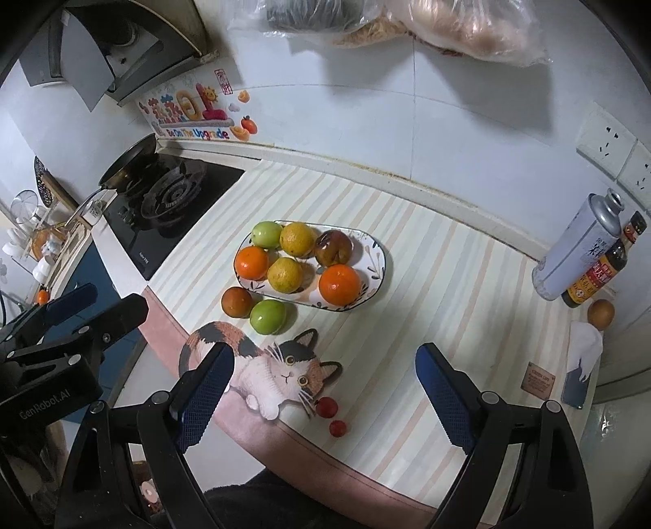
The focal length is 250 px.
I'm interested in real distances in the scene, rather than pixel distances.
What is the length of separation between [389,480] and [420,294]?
30.4cm

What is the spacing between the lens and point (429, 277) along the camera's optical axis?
410 millimetres

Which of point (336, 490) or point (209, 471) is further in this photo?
point (209, 471)

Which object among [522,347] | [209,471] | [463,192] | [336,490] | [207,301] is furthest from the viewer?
[209,471]

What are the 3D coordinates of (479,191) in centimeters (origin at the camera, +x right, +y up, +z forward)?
(28.4, 15.6, 37.7)

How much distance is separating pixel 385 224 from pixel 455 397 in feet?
1.43

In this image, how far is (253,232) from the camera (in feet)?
1.46

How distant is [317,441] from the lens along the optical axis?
1.037 ft

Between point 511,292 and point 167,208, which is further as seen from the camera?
point 167,208

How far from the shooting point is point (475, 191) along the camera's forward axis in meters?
0.38

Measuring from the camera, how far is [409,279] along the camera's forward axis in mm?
415

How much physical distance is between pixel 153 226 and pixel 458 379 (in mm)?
808

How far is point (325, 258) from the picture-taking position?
0.40 metres

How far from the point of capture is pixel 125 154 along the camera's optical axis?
0.76 meters

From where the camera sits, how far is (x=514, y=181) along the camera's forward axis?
30.9 centimetres

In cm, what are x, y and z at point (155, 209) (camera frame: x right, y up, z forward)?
(-51.6, 20.7, 62.5)

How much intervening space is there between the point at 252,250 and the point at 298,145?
313 millimetres

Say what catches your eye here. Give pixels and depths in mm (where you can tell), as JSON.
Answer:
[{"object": "brown fruit", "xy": [601, 313]}, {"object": "oval patterned plate", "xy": [376, 260], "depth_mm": 420}, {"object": "green fruit", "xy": [267, 316], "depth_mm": 379}, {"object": "sauce bottle", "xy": [602, 268]}, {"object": "spray can", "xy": [577, 248]}]
